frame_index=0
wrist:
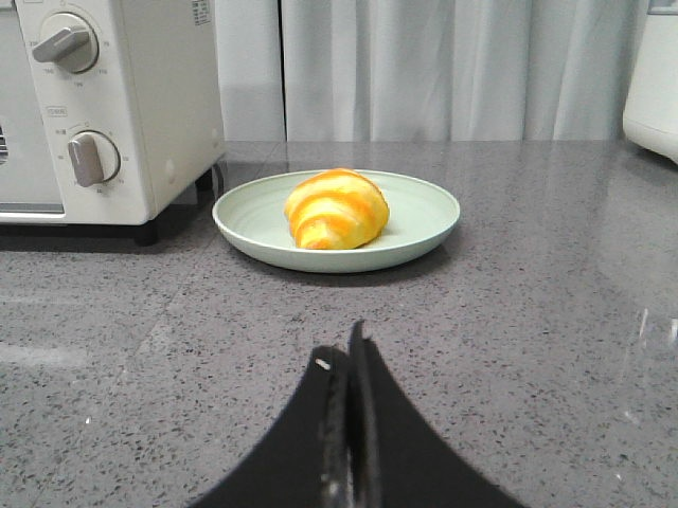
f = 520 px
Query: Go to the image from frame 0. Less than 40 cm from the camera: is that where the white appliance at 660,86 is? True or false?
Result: False
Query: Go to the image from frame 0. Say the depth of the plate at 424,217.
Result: Close to 44.5 cm.
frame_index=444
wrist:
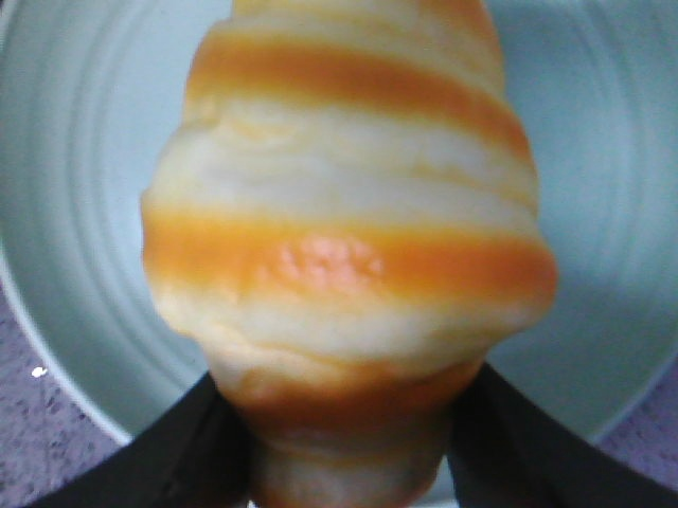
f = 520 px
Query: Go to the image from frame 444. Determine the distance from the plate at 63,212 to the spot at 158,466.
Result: Roughly 11.0 cm.
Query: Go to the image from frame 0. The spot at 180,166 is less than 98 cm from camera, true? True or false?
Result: True
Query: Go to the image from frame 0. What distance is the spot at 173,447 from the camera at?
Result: Close to 22.3 cm.
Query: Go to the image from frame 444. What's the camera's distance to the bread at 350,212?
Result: It's roughly 7.0 cm from the lens.
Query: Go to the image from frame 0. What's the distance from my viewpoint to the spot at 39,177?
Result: Around 38.0 cm.
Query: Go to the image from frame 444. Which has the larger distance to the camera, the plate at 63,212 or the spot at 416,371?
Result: I'd go with the plate at 63,212.
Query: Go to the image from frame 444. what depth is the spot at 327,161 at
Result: 7.3 cm from the camera.
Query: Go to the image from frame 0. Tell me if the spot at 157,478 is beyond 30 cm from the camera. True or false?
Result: False
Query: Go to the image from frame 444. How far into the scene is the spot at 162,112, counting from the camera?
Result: 16.2 cm or so.
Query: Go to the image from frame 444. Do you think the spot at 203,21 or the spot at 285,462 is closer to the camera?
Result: Going with the spot at 285,462.
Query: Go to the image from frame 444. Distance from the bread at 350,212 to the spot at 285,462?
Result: About 3.5 cm apart.
